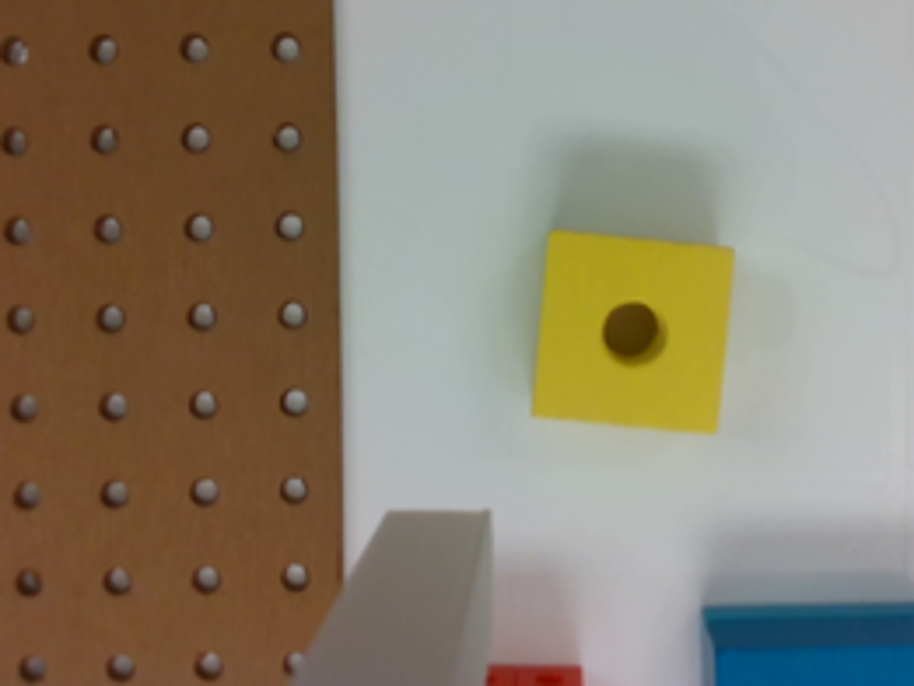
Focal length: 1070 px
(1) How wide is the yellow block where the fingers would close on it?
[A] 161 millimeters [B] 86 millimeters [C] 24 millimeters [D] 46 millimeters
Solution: D
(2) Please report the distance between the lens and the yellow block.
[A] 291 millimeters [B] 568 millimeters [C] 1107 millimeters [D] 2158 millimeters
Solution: A
